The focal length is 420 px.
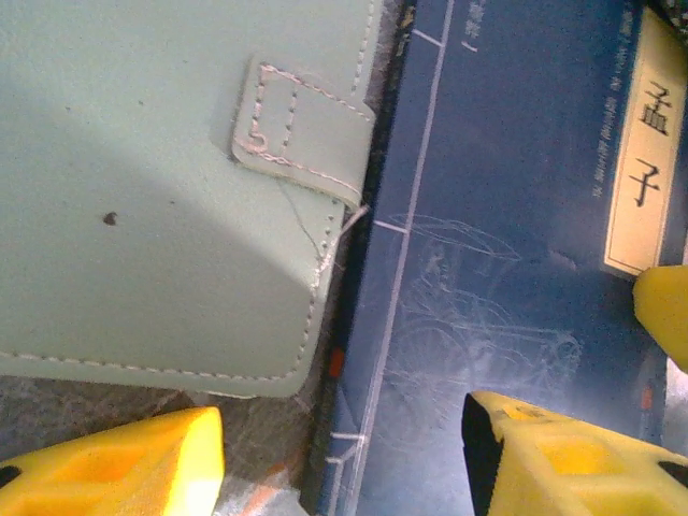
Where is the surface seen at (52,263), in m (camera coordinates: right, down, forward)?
(-0.045, 0.001, 0.066)

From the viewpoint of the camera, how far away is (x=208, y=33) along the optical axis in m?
0.075

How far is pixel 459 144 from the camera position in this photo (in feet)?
0.355

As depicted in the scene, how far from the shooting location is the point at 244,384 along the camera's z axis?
0.080m

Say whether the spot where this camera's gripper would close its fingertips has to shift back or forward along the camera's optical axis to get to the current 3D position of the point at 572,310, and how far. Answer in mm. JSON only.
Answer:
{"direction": "forward", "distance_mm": 34}

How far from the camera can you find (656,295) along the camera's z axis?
0.132m

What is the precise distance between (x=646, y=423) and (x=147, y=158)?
17.5cm

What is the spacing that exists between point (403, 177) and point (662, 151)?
11.1 centimetres

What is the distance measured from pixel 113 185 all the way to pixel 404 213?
0.203 feet

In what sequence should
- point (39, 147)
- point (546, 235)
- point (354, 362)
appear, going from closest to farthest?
1. point (39, 147)
2. point (354, 362)
3. point (546, 235)

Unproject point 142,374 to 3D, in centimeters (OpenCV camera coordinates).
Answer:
(-3.3, 2.0, 7.2)

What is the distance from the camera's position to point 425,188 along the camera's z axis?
4.08 inches

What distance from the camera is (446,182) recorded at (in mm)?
106

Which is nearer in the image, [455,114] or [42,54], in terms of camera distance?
[42,54]

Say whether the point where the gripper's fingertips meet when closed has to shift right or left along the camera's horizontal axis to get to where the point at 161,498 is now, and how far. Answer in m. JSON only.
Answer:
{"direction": "left", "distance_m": 0.029}

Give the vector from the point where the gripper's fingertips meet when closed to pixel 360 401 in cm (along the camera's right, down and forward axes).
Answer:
(0.4, -0.2, 0.3)

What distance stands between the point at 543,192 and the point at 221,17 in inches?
3.76

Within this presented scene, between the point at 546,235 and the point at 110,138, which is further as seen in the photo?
the point at 546,235

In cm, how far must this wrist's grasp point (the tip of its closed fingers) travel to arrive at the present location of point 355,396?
0.5

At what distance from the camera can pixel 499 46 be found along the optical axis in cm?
11.4

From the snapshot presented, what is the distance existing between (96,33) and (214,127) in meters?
0.023

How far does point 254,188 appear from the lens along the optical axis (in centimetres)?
7.8

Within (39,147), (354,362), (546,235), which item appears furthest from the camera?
(546,235)

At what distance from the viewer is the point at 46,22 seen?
0.215 ft

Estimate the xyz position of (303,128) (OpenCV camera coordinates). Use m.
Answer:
(-0.007, -0.025, 0.082)

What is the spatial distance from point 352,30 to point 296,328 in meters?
0.064

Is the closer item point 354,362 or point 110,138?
point 110,138
